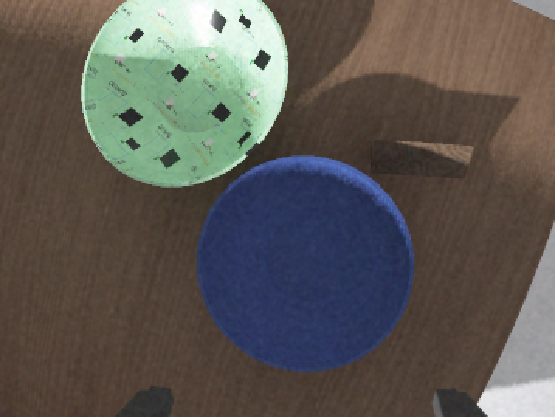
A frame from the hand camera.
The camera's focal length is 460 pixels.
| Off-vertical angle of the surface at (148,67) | 54 deg |
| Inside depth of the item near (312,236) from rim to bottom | 6 centimeters |
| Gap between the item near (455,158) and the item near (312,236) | 4 centimeters |
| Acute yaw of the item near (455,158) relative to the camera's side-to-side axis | 2 deg |
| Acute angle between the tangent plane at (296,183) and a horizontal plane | 40 deg |
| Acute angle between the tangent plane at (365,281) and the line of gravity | 59 deg |
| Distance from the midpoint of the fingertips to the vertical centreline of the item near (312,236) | 4 centimeters |
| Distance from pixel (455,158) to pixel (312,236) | 18 centimeters |
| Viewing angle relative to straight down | 9 deg |
